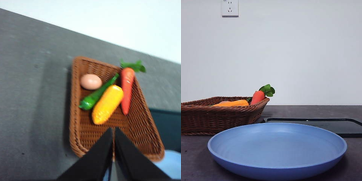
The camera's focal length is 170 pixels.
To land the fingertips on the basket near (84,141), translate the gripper two inches to the left, six inches down and seven inches forward.
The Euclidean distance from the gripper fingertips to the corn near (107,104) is eleven inches.
